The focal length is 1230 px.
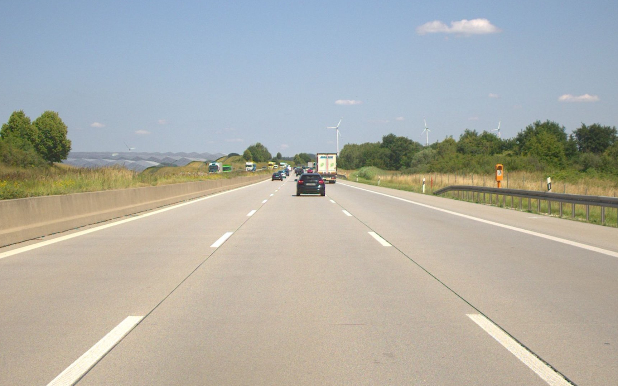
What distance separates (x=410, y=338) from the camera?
36.4 ft

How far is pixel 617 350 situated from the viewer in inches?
406

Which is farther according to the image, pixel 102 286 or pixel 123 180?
pixel 123 180

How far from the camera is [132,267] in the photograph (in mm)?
18937

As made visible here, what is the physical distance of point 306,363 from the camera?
9.72 m

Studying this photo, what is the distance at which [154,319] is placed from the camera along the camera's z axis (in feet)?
40.4

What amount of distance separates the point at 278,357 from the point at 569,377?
2398 millimetres

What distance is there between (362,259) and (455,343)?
10.1 meters

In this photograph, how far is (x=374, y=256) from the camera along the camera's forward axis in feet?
70.0

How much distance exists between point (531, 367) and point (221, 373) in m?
2.40

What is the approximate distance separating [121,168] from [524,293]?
2781cm

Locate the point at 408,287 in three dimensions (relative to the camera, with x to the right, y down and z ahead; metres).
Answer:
(1.27, 1.21, 15.72)

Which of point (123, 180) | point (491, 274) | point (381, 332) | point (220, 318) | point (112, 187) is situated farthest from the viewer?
point (123, 180)

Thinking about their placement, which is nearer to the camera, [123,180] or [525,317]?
[525,317]

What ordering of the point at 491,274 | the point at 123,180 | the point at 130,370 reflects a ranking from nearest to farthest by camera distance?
the point at 130,370 → the point at 491,274 → the point at 123,180

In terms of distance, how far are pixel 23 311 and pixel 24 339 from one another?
7.64ft

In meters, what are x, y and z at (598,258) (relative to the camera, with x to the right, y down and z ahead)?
(5.01, 1.12, 21.21)

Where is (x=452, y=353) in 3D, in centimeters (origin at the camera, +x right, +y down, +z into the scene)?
(119, 132, 1013)

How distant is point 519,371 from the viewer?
929cm

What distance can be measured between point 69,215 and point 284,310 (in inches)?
720

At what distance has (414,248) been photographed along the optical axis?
2362 centimetres

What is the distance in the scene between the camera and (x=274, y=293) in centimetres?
1495

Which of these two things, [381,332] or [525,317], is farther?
[525,317]
